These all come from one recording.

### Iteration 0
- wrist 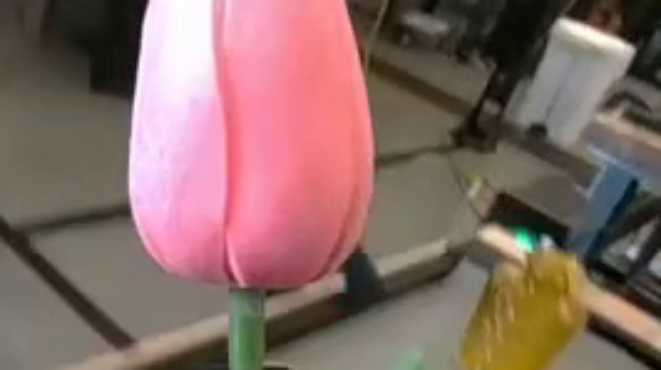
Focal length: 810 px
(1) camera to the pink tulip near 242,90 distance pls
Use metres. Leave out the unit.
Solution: 0.09
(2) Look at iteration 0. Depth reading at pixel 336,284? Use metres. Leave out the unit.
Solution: 0.65
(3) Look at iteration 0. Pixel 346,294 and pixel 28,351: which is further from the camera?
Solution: pixel 28,351

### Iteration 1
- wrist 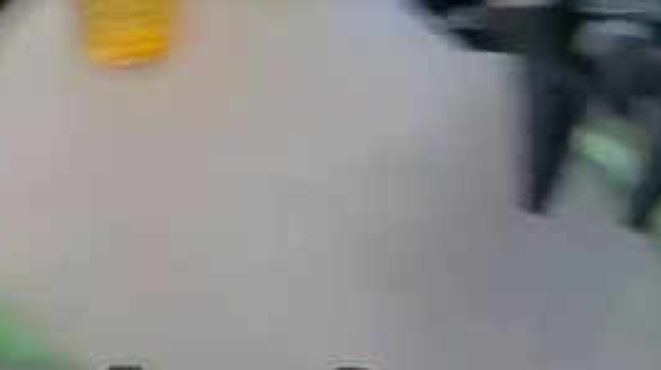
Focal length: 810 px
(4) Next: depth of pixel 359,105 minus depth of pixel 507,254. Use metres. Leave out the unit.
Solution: 0.08
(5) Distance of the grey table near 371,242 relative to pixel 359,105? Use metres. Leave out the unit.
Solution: 0.11
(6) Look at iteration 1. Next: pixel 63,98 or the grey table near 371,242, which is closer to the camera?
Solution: grey table near 371,242

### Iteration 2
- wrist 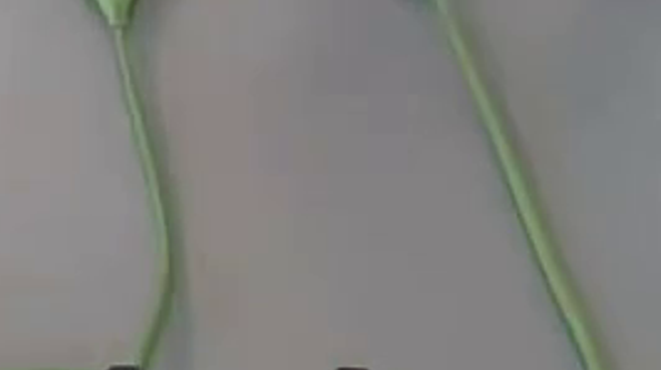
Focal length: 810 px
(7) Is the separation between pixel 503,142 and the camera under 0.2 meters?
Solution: no
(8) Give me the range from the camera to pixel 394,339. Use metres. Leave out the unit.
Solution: 0.24
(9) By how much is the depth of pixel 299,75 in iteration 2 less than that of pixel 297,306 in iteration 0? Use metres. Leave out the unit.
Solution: 0.28

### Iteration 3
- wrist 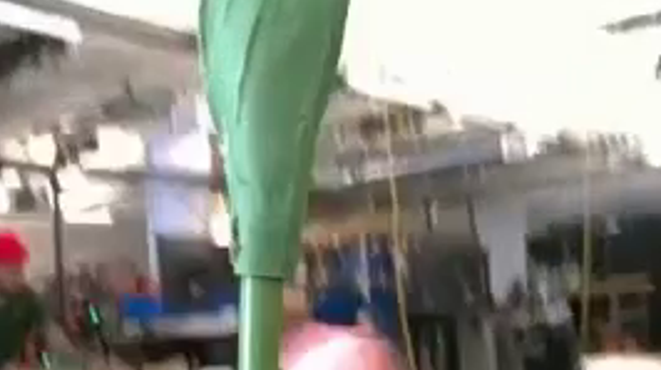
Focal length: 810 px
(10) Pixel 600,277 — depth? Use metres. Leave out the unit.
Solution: 5.45
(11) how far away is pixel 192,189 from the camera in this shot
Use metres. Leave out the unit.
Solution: 5.10
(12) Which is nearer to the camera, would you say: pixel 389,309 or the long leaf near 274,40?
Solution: long leaf near 274,40
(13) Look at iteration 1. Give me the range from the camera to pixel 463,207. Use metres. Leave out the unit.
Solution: 0.39
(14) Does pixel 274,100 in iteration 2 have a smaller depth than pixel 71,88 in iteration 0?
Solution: yes

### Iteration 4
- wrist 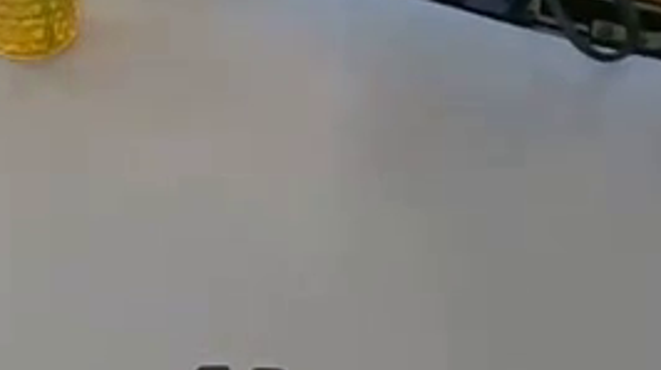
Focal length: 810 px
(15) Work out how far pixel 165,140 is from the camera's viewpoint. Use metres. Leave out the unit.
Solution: 0.44
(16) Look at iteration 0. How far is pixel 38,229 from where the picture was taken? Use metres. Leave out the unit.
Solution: 2.25
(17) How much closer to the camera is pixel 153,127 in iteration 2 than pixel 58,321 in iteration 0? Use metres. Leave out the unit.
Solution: 1.62
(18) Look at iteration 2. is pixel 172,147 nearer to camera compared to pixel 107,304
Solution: no
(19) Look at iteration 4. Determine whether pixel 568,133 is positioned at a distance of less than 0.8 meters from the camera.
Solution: yes
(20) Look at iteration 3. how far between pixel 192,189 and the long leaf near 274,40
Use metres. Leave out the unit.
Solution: 5.09
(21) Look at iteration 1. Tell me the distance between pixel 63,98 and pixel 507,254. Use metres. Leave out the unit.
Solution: 0.24
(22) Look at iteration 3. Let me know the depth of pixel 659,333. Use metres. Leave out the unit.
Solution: 5.32
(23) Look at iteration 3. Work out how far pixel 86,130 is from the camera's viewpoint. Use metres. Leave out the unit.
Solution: 5.06
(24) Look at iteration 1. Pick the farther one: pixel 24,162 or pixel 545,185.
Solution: pixel 24,162
